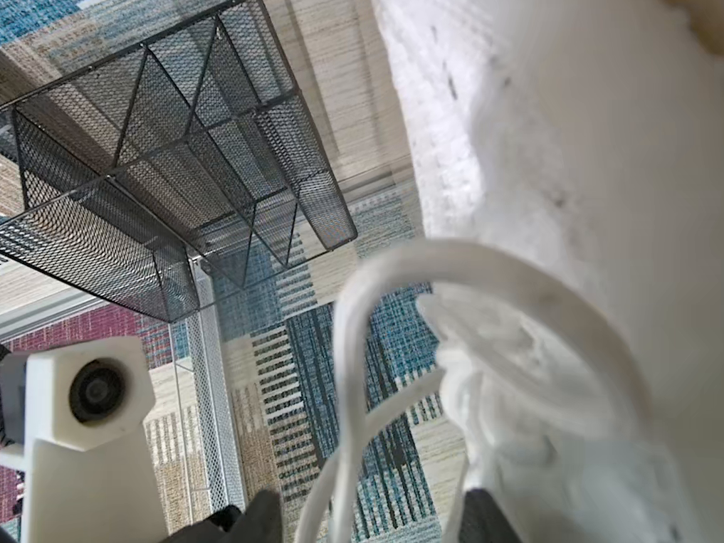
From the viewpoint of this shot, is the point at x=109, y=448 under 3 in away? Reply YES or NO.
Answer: NO
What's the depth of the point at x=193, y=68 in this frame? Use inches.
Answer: 19.4 in
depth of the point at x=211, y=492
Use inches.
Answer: 28.2 in
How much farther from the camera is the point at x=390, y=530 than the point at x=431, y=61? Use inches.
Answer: 22.7 in
